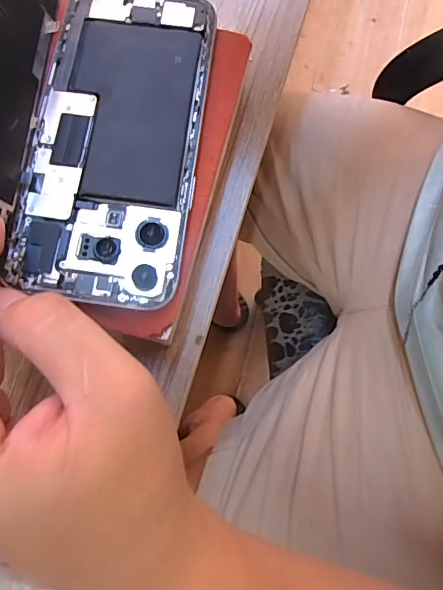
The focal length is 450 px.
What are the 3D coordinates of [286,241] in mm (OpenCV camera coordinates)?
(65, -58, 465)

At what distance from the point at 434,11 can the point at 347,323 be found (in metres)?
1.169

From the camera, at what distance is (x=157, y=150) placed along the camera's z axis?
0.201 metres

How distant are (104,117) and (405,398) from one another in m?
0.318

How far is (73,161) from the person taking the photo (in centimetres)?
19.7

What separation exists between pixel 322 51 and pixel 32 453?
120.7 centimetres

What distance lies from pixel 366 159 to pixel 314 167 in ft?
0.158

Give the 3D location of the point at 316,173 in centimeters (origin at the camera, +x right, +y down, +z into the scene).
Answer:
(9.1, -12.0, 43.5)

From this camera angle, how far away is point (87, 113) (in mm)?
201

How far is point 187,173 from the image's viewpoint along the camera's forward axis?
20.1cm

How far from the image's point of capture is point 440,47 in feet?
1.430

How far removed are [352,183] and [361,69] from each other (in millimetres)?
880

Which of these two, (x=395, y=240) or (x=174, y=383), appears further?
(x=395, y=240)

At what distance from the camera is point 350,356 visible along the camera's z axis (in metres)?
0.416

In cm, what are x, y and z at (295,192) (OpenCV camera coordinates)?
(7.2, -10.3, 44.4)

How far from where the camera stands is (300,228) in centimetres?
45.0

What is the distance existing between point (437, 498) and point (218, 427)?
42.4cm

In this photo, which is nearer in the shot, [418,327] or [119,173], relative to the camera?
[119,173]

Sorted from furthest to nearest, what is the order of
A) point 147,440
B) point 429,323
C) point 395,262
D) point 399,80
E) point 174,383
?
point 399,80
point 395,262
point 429,323
point 174,383
point 147,440

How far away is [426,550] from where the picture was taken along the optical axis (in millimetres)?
365

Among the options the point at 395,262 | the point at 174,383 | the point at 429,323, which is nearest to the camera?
the point at 174,383

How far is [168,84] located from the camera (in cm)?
20.8
